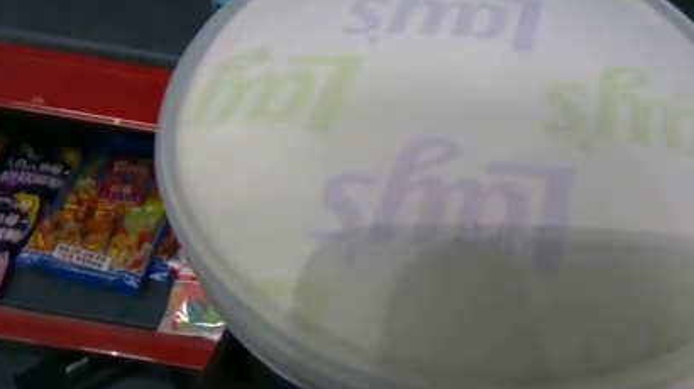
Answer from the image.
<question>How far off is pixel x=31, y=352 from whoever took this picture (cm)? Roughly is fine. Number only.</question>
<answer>103</answer>
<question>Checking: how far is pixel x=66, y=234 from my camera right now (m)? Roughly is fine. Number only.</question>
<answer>0.72</answer>
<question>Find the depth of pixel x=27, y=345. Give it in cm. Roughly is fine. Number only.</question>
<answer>103</answer>
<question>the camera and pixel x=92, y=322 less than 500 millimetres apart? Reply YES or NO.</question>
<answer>NO.</answer>
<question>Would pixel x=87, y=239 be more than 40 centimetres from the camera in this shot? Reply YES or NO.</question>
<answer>YES.</answer>
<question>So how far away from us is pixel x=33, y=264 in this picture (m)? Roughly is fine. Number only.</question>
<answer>0.71</answer>
